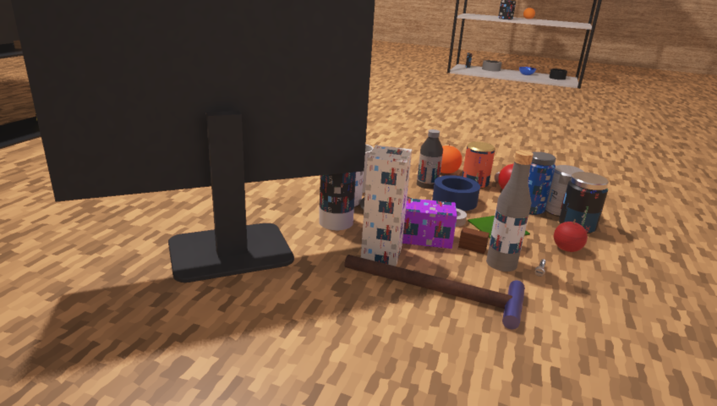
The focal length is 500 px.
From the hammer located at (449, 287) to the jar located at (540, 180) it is 17.4 inches.
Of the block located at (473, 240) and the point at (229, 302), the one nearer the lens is the point at (229, 302).
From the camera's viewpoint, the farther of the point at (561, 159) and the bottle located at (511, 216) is the point at (561, 159).
